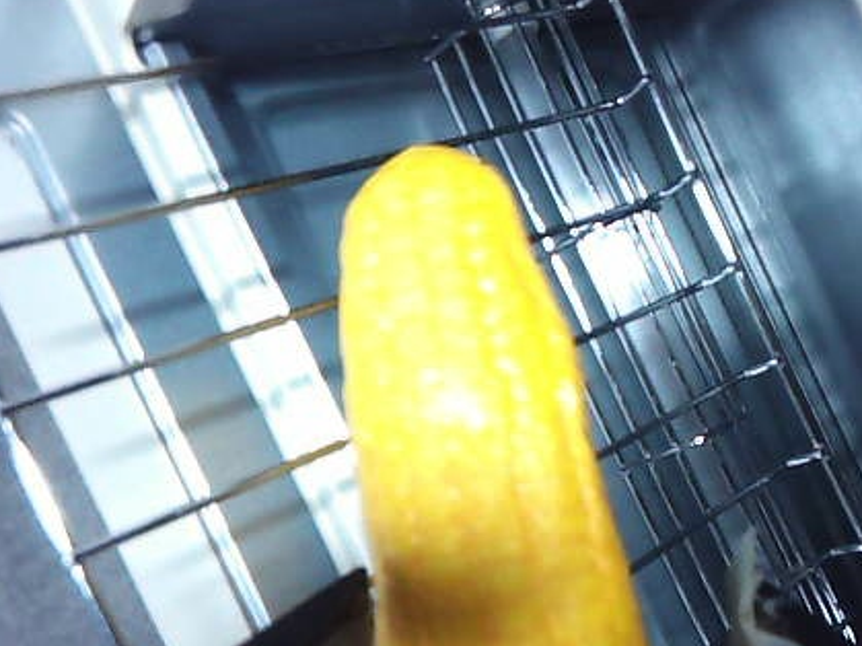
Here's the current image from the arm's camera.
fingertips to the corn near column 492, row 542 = 1.6 centimetres
